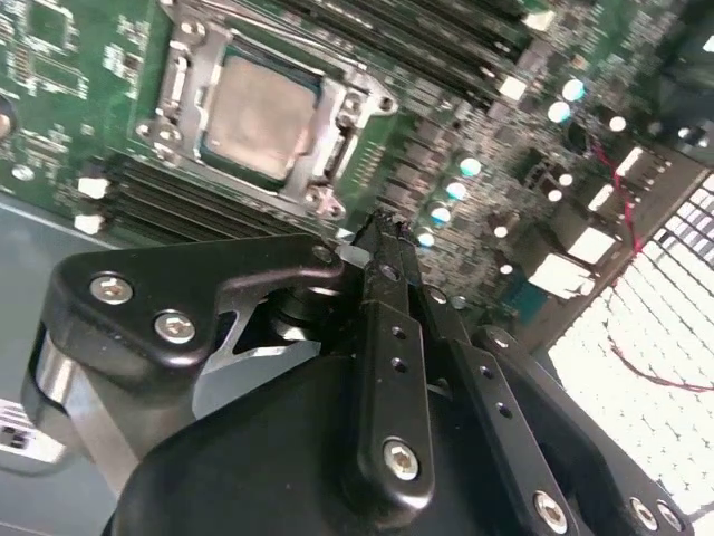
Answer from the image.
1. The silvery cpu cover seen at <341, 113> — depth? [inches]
7.4 in.
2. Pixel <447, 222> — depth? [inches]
8.5 in.
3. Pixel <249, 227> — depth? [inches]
8.7 in.
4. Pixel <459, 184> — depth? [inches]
7.8 in.
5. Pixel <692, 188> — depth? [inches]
6.5 in.
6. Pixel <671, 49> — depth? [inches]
6.8 in.
